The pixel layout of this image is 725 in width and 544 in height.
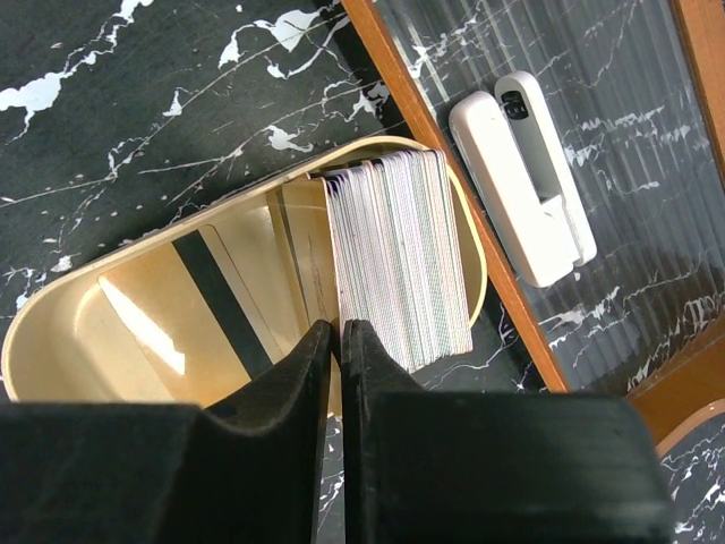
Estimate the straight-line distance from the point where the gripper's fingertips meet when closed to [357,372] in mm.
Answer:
54

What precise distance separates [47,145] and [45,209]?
26mm

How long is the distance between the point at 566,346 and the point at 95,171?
274 mm

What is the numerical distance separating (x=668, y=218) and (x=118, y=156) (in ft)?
1.032

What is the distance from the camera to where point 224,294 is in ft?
0.680

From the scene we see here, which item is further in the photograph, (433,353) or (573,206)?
(573,206)

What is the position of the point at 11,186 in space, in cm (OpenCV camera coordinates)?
(-14.3, -3.6, 17.9)

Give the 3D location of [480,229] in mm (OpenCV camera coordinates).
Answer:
(57, -23, 216)

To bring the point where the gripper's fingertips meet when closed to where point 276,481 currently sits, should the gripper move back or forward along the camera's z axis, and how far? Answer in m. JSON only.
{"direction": "back", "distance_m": 0.094}

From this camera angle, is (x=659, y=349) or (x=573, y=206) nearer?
(x=573, y=206)

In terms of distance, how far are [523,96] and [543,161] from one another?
3.2 cm

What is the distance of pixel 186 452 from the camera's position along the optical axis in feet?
0.112

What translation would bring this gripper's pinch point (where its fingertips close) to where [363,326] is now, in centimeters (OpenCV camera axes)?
(0.8, -0.2, -1.7)

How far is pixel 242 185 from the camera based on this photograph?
0.672ft

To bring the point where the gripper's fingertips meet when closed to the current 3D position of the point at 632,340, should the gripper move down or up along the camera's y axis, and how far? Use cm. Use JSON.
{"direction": "down", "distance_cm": 2.6}

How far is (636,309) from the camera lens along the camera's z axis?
291 mm

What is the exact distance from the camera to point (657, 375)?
30.3 centimetres

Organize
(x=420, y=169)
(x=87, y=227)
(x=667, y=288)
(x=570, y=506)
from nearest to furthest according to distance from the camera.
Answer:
(x=570, y=506) → (x=420, y=169) → (x=87, y=227) → (x=667, y=288)

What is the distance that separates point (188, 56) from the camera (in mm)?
188

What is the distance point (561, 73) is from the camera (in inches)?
9.46

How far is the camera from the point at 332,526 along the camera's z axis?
256 millimetres

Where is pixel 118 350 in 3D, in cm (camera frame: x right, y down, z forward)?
(-11.0, 3.3, 19.8)

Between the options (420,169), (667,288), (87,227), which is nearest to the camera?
(420,169)

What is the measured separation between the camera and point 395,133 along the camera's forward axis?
221mm

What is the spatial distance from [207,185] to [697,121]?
0.942ft

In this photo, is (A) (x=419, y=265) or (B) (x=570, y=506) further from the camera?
(A) (x=419, y=265)

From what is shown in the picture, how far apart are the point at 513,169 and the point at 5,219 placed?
22.3cm
